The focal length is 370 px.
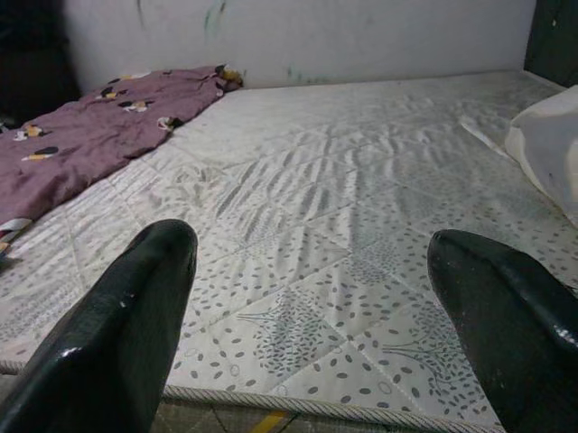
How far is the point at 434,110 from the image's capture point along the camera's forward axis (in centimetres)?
96.3

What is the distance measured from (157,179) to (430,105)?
74.6 centimetres

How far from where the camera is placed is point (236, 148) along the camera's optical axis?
0.851 m

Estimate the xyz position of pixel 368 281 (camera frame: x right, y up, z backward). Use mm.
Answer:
(85, -73, -405)

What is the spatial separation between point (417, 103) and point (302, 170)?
53.5 centimetres

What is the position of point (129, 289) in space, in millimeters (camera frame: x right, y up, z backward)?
(-29, -13, -66)

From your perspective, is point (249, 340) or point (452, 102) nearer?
point (249, 340)

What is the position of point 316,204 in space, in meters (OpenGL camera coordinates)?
(0.040, 0.018, -0.574)

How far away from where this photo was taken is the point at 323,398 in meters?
0.292

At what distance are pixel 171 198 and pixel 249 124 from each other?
44.0cm

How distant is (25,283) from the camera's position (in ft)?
1.547

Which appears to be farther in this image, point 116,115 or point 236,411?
point 116,115

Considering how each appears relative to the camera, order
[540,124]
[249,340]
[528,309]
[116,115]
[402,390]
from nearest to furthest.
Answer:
1. [528,309]
2. [402,390]
3. [249,340]
4. [540,124]
5. [116,115]

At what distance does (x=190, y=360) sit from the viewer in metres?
0.337

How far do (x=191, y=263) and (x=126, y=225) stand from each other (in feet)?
1.743

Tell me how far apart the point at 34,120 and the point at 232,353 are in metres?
1.302

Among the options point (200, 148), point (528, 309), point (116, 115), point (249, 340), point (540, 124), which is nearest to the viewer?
point (528, 309)

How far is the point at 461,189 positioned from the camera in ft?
1.880

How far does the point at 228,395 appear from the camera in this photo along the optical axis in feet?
0.974

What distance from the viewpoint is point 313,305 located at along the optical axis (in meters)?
0.381

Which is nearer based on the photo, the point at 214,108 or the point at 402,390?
the point at 402,390

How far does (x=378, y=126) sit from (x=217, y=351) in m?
0.704

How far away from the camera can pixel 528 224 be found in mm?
472
